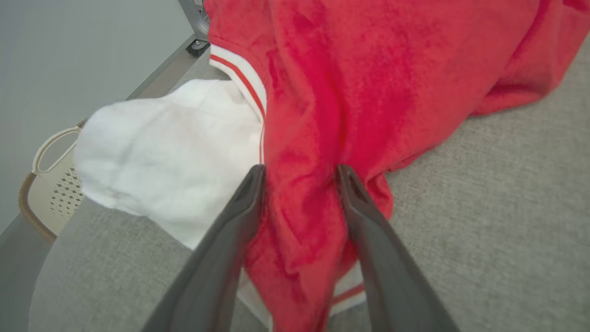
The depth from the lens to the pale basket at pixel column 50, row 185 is 40.9 cm.
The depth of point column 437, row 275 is 8.8 cm.
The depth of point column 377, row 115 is 9.9 cm.
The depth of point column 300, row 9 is 10.6 cm.
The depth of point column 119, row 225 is 12.5 cm.
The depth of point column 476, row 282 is 8.4 cm.
